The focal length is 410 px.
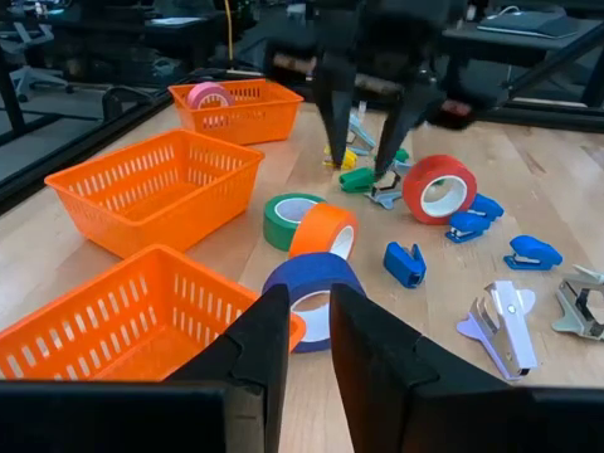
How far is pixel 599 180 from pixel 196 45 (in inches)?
79.22

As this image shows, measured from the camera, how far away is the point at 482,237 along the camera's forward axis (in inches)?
15.29

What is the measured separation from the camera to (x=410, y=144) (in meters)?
0.58

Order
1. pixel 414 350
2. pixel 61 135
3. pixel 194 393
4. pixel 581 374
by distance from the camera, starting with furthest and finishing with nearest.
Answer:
1. pixel 61 135
2. pixel 581 374
3. pixel 414 350
4. pixel 194 393

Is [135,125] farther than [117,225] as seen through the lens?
Yes

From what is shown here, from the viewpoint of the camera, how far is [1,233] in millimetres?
332

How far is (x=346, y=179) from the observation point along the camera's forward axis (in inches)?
17.22

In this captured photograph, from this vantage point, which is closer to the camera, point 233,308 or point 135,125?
point 233,308

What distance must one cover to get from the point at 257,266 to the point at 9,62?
4.05 metres

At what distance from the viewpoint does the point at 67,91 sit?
3.47m

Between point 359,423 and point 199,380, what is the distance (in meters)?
0.04

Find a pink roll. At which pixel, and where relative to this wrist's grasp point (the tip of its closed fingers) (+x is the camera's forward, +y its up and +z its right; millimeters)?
(205, 96), offset (423, 193, -130)

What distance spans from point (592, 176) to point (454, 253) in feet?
0.94

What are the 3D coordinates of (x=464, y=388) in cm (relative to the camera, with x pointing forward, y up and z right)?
(5.8, -2.3, 2.3)

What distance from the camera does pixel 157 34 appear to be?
6.162ft

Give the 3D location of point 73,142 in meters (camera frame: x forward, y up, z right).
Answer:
(0.452, 0.097, -0.266)

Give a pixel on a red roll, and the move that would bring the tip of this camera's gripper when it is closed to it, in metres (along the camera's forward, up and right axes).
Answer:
(438, 191), offset (0.264, 0.051, 0.120)

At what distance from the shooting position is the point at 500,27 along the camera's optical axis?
1.11 metres

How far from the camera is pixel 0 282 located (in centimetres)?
28.4
